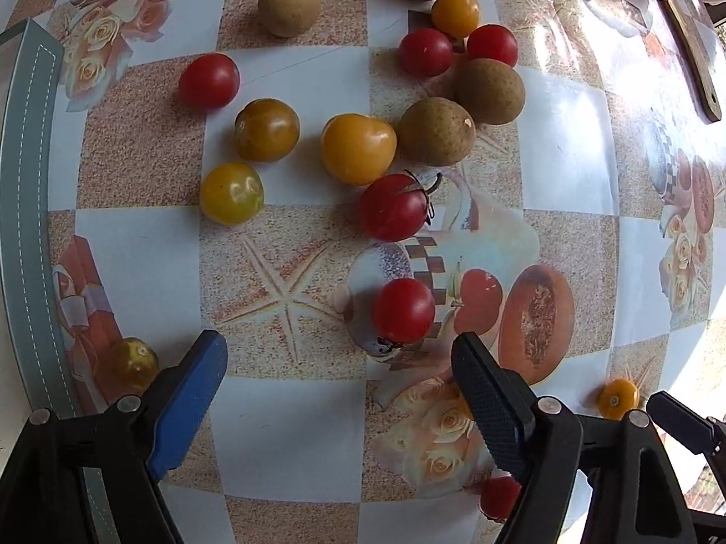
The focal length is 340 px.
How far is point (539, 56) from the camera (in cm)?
12.4
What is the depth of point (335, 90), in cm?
12.2
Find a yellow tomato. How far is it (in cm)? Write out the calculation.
Pixel: (356, 143)
Endpoints: (321, 141), (392, 158)
Span in pixels = √((392 - 321)² + (158 - 141)²) = 73 px
Real span ≈ 2.3 cm
Depth = focal length × real span / span in pixels = 340 × 2.3 / 73 = 10.7 cm
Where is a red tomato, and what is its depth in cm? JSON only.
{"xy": [209, 81], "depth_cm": 10.4}
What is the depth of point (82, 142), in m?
0.119
